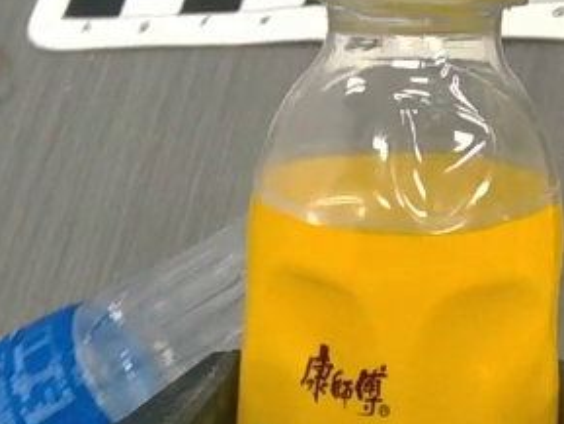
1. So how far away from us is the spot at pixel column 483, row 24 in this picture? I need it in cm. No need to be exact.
11
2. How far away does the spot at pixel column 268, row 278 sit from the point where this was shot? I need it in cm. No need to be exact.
12
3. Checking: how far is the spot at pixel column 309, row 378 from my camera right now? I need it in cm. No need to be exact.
12
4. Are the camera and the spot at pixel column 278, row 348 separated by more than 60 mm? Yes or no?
yes
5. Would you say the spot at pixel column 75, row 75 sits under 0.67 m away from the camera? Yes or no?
yes
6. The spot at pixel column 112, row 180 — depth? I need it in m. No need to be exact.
0.44
